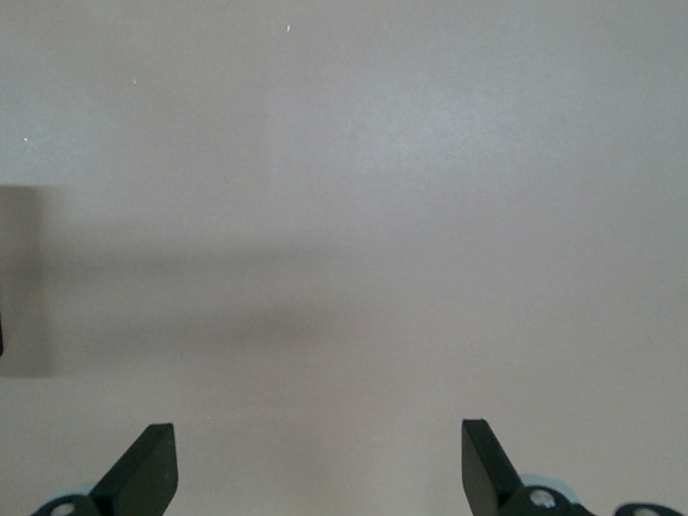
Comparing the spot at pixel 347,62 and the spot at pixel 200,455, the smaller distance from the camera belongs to the spot at pixel 347,62.
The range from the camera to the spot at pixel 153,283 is 0.64 m.
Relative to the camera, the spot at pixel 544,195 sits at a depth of 0.61 m.
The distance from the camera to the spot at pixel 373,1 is 0.57 m.
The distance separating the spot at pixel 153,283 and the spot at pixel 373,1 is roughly 0.45 m.
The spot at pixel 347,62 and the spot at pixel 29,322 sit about 0.53 m from each other.
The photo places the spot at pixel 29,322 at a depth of 0.65 m.
